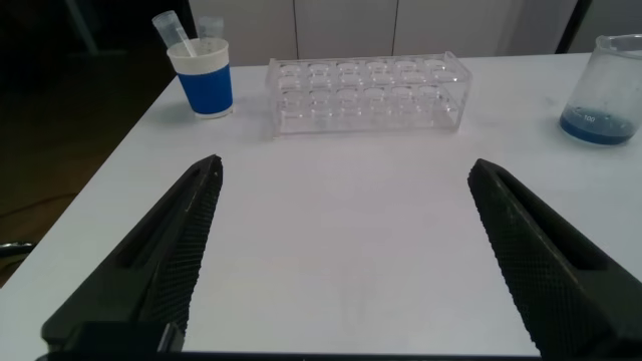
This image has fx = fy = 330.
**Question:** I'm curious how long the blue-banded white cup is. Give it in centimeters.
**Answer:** Around 10.6cm long.

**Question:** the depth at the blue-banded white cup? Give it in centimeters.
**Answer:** Roughly 40.6cm from the viewpoint.

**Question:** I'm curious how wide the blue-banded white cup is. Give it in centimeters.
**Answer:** 6.4cm wide.

